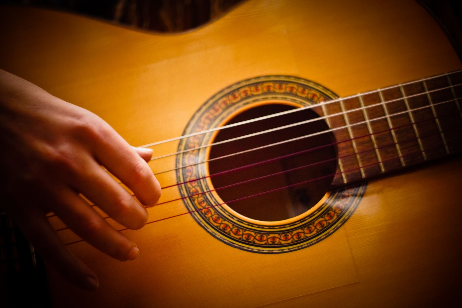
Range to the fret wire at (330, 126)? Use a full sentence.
From the lens, the fret wire at (330, 126) is about 18.6 centimetres away.
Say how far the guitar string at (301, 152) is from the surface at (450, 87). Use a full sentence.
The segment joining the guitar string at (301, 152) and the surface at (450, 87) has a length of 10.2 centimetres.
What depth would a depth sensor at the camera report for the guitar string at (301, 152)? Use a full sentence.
Relative to the camera, the guitar string at (301, 152) sits at a depth of 17.5 centimetres.
